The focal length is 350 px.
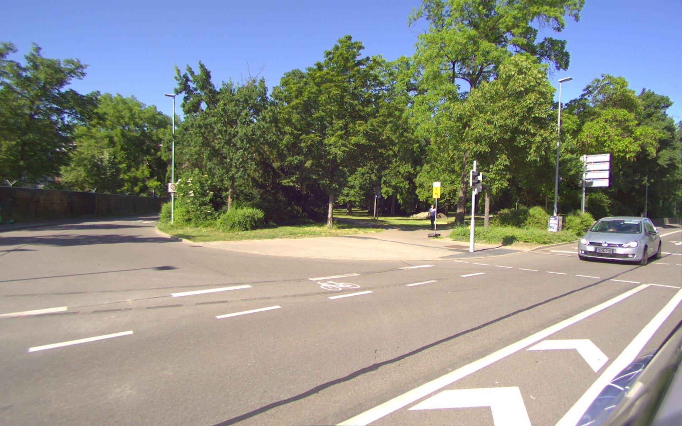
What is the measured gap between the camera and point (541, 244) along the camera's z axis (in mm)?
15900

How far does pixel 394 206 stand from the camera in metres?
59.1

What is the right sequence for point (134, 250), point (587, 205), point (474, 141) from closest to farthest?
point (134, 250) → point (474, 141) → point (587, 205)

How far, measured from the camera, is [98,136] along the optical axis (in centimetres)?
5196

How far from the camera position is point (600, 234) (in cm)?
1163

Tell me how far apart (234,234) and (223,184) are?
8663 mm

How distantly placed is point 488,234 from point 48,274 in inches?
666

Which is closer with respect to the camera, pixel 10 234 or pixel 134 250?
pixel 134 250

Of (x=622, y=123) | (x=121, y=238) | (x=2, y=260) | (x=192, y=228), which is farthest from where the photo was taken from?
(x=622, y=123)

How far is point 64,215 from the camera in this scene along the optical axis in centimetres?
3029

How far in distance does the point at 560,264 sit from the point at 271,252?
29.8 ft

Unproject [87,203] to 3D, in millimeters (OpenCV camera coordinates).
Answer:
(-22959, -491, 32568)

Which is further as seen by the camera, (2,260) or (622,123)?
(622,123)

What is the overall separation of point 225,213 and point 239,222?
439cm

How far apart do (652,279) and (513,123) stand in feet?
35.4

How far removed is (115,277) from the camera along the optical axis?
24.4ft

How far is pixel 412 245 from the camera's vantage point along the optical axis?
14.8m

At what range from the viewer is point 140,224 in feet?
84.4

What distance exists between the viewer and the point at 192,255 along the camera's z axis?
37.0 ft

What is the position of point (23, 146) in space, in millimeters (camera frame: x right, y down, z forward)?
(-23415, -4507, 26361)

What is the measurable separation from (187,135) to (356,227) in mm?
11774

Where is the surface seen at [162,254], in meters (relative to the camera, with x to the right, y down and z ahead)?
(-5.56, 1.40, 11.28)

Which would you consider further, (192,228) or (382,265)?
(192,228)
